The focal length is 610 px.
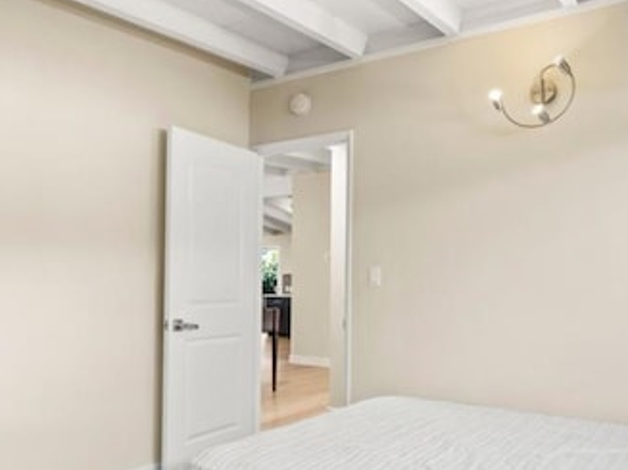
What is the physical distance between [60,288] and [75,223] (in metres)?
0.34

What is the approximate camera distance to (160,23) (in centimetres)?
332

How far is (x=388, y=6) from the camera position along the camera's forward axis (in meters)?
3.35

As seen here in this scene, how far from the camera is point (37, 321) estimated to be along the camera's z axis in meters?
2.95

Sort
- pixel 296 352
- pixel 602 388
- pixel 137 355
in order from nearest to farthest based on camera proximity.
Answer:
1. pixel 602 388
2. pixel 137 355
3. pixel 296 352

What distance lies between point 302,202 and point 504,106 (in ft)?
17.5

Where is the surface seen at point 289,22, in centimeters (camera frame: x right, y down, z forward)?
(-12, -105, 321)

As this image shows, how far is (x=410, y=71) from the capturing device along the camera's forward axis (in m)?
3.56

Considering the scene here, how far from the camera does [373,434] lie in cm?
232

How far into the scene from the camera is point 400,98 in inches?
141

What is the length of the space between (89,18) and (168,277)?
137 centimetres

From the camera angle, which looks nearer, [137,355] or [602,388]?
[602,388]

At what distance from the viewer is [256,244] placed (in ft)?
13.2

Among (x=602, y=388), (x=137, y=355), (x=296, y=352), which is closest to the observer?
(x=602, y=388)

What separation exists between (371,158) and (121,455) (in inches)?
86.5

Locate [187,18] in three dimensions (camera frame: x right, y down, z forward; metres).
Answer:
(-0.67, -1.14, 3.44)

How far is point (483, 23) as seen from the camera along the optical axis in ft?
10.9

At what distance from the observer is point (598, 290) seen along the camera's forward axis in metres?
2.86

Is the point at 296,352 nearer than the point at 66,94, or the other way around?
the point at 66,94

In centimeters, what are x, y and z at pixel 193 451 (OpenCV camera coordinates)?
(-71, 128, 348)

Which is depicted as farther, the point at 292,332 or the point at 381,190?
the point at 292,332

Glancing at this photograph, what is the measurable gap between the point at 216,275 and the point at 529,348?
1.85m

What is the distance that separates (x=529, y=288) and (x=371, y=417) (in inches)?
42.7
